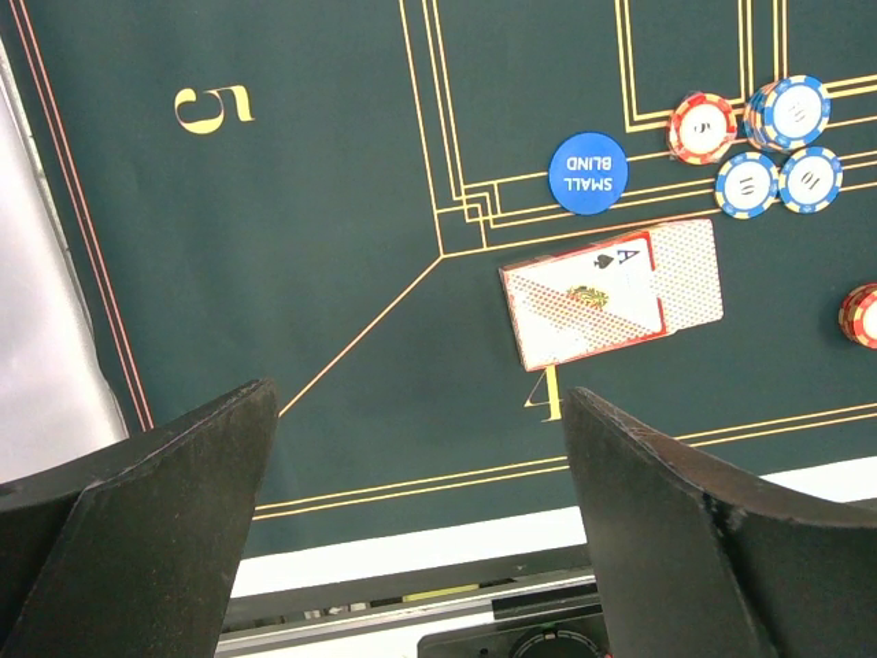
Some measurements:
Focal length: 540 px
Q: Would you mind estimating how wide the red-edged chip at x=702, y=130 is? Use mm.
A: 41
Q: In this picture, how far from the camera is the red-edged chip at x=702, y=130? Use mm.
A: 319
